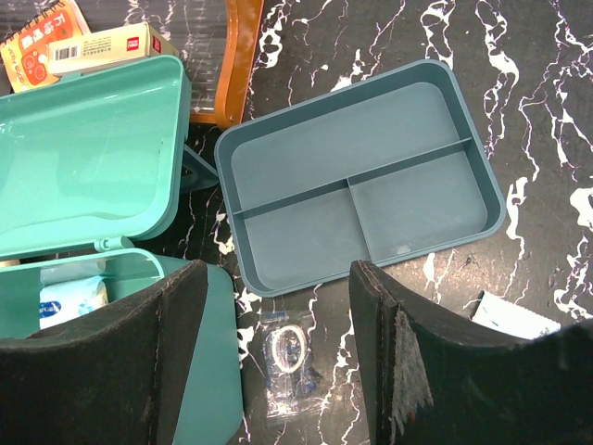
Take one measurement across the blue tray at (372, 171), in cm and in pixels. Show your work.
True span ~ 21.6 cm
Edge pixels: (231, 222), (479, 139)
Span in the image = sqrt((479 - 231)**2 + (222 - 139)**2) = 262 px
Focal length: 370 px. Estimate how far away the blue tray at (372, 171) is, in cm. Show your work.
Distance from the camera = focal length * true span / span in the image = 370 * 21.6 / 262 = 30.5 cm
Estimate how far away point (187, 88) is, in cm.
28.3
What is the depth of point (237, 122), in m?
0.35
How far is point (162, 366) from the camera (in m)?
0.10
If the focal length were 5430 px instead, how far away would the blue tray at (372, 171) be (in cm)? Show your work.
Distance from the camera = focal length * true span / span in the image = 5430 * 21.6 / 262 = 447.7 cm
